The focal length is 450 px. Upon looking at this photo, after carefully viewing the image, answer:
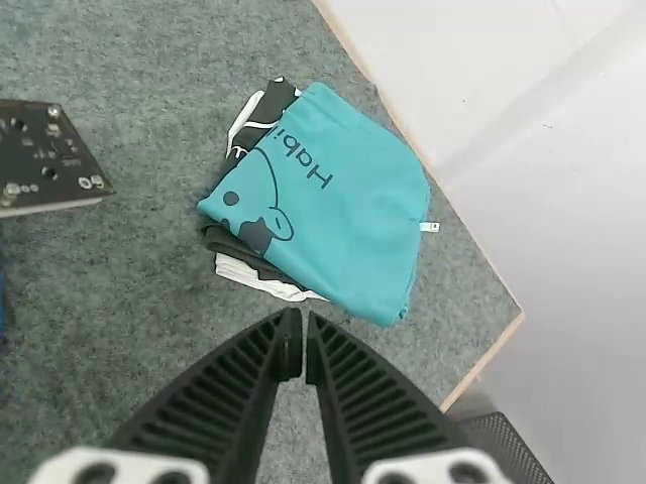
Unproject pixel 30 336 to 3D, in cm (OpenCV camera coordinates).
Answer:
(-15.8, 4.9, 23.9)

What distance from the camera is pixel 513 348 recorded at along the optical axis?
56.6 cm

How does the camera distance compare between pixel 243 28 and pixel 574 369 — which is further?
pixel 574 369

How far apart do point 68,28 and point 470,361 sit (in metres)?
0.420

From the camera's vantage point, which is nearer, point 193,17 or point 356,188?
point 356,188

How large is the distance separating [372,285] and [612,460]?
45.7 centimetres

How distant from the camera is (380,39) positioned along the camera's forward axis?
50.7 cm

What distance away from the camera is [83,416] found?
23.6 centimetres

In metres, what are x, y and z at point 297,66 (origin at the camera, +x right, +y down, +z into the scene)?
(-0.035, -0.177, 0.456)

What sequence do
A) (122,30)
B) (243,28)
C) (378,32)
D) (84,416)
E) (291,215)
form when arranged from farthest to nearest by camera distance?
(378,32) → (243,28) → (122,30) → (291,215) → (84,416)

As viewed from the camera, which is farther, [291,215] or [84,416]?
[291,215]

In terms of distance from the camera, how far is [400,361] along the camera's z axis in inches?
14.42

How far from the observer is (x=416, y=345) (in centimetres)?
38.3

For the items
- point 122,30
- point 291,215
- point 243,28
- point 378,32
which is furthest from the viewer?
point 378,32

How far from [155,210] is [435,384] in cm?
25.6

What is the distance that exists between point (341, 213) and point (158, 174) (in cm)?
13.1

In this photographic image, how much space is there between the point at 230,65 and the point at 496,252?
13.70 inches

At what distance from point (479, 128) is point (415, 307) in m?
0.210

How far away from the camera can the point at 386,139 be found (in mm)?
369

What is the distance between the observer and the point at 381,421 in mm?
87

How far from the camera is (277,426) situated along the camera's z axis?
28.9 centimetres

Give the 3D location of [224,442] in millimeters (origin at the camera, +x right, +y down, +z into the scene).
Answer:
(-19, 35, 81)

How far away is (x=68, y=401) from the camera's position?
23.6 cm
